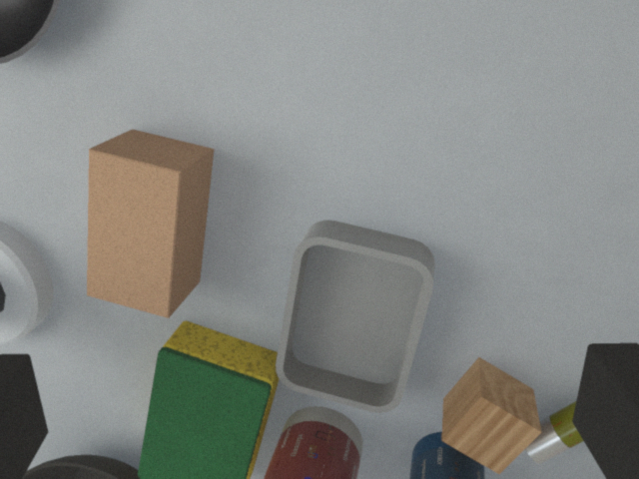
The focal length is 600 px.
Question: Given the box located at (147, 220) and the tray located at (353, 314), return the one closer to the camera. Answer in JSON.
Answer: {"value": "box"}

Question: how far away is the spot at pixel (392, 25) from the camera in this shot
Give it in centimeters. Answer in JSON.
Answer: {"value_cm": 30.2}

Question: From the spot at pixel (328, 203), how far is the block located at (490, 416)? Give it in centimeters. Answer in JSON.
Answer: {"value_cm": 14.9}

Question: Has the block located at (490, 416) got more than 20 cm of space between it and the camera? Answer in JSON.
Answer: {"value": true}

